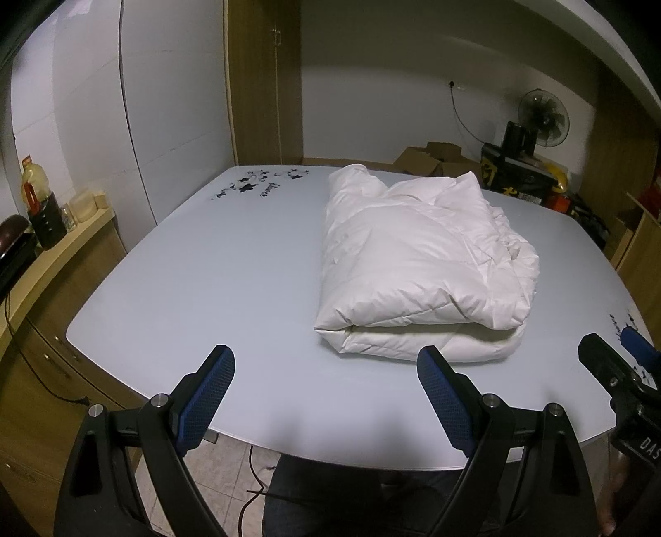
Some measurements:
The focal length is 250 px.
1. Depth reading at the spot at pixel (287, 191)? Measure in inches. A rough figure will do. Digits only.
24
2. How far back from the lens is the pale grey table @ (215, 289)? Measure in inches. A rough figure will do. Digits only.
14
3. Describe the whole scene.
A pale table with dark floral decorations fills most of the view, and a soft white quilted item is folded on top of it. Behind it are a wooden cabinet, cardboard boxes and a fan against a white wall, while a wooden counter with a bottle stands on the left. Black gripper parts with blue pads reach in from the bottom and the right, above a tiled floor.
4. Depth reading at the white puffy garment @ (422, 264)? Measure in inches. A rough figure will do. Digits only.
7
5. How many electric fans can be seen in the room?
There is one electric fan.
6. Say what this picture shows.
A puffy white folded textile lies on a pale table in a room with wooden cabinets, with black and blue gripper fingers in the foreground.
